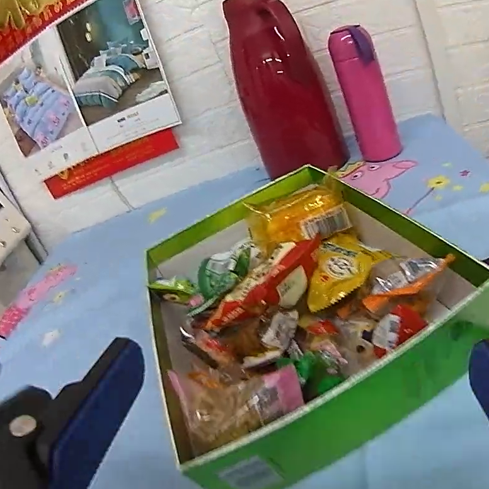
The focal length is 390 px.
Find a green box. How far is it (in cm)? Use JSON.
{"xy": [372, 395], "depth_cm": 19.4}
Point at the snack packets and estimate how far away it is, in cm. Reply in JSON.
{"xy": [291, 297], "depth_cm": 27.1}
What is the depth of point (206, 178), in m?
0.738
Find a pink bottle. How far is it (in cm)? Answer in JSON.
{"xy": [361, 93], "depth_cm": 50.9}
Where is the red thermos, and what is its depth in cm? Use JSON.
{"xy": [280, 86], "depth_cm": 51.8}
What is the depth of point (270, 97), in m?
0.531
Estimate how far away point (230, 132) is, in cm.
68.7
